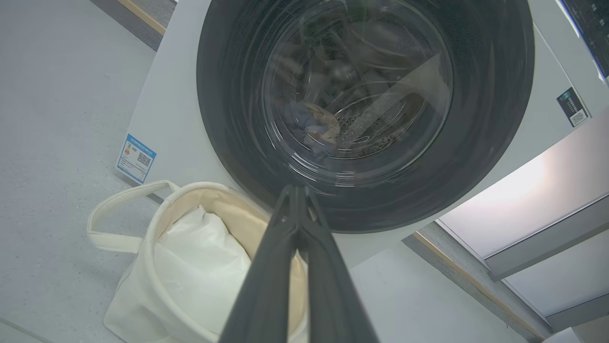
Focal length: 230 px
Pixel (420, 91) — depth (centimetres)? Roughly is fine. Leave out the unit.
38
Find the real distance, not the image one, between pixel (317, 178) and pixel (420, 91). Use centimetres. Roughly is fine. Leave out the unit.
24
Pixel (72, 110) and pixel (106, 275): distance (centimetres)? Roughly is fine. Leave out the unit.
46
